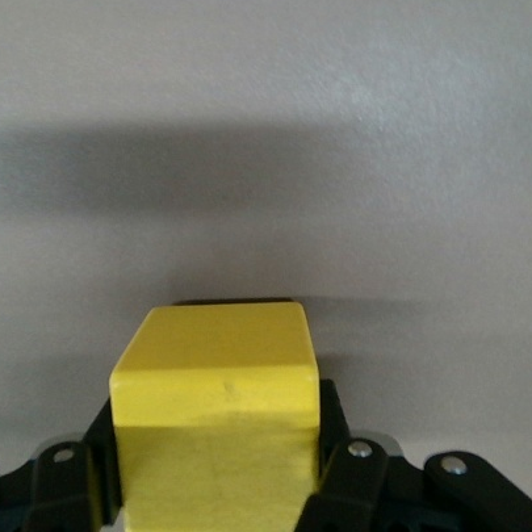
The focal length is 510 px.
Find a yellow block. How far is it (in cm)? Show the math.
Pixel: (213, 381)
Edges: (113, 417), (318, 417)
Size in pixels = 318 − 113 = 205 px
Real size ≈ 4.8 cm
Depth = focal length × real size / size in pixels = 510 × 4.8 / 205 = 11.9 cm
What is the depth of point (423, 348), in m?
0.168
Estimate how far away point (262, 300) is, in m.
0.168
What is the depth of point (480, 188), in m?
0.160
